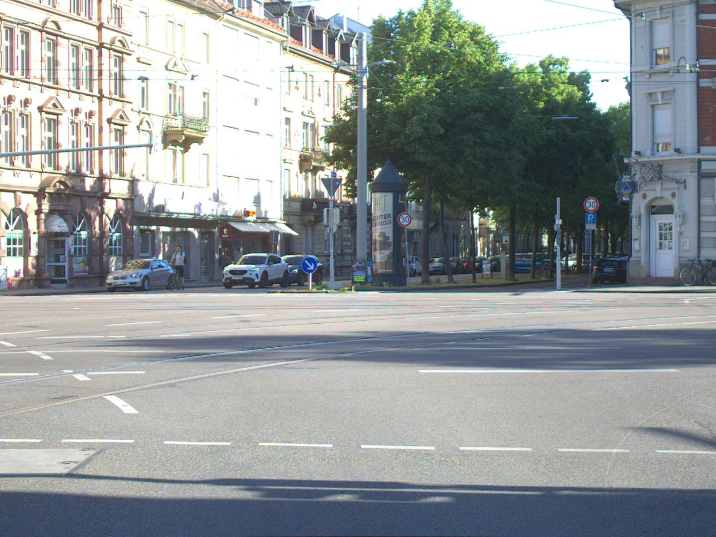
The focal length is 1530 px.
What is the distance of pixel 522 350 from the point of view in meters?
20.0

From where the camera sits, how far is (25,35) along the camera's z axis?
65723 millimetres

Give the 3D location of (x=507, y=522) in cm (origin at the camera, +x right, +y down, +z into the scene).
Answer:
(81, 136, 828)

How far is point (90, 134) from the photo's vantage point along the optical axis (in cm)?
7162

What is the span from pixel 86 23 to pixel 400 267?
753 inches

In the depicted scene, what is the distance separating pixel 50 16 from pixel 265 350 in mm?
50822

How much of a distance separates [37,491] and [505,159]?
61.4 m

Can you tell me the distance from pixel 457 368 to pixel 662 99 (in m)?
43.7

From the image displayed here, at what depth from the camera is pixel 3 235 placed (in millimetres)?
63342

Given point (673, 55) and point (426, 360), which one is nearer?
point (426, 360)

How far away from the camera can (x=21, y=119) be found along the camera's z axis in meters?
65.6

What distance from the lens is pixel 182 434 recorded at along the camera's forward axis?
11.4 metres

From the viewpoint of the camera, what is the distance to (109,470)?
9521mm

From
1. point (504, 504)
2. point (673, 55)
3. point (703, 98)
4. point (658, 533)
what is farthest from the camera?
point (673, 55)

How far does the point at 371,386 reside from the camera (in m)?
15.3

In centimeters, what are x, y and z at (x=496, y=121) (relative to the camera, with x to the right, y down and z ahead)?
(621, -657, 6899)

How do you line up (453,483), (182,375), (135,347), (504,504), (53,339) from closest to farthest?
(504,504) < (453,483) < (182,375) < (135,347) < (53,339)

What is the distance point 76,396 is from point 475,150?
5918 cm

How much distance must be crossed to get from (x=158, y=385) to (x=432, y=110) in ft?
175

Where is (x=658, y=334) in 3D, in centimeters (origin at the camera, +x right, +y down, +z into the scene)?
(460, 99, 2340)

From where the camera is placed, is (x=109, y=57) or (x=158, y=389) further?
(x=109, y=57)

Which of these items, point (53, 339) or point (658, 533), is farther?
point (53, 339)

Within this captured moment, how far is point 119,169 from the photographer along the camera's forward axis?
73594 mm
